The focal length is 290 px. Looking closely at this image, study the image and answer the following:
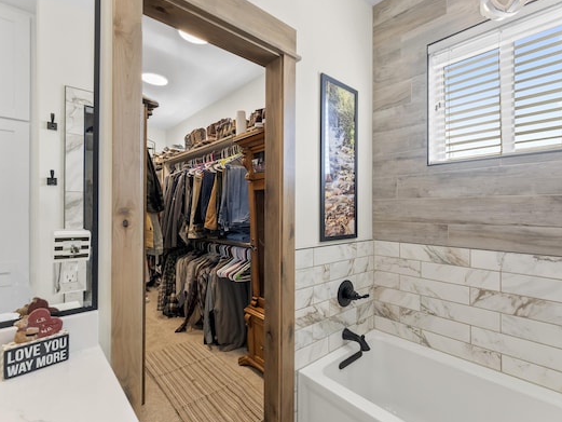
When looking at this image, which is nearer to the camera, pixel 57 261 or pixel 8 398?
pixel 8 398

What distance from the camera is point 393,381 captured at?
168 cm

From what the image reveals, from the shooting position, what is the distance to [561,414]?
1.14 metres

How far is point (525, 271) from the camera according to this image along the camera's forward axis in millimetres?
1302

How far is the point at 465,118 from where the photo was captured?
1.53 metres

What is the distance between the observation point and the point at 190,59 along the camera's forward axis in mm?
2596

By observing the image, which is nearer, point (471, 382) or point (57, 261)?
point (57, 261)

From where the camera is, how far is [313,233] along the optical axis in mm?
1559

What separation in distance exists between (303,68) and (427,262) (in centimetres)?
129

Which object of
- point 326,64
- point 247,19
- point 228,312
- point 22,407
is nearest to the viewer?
point 22,407

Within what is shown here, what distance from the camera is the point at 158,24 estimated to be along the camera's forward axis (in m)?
2.07

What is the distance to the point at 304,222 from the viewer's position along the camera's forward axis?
152 cm

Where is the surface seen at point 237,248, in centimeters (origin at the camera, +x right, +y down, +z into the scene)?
(-39, 35, 272)

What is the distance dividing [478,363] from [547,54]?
5.05 ft

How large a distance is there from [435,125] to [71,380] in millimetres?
1902

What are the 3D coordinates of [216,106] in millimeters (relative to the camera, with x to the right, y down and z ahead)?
(-781, -1285, 3571)

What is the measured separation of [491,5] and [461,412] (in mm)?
1774

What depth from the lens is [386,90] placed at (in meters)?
1.82

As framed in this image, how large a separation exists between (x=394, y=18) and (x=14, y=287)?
2.25 meters

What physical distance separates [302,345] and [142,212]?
1040 mm

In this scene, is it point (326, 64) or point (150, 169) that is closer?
point (326, 64)

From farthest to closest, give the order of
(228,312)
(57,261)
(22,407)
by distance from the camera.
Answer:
1. (228,312)
2. (57,261)
3. (22,407)

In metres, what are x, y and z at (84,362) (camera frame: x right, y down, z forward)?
(-0.54, 0.42, 0.83)
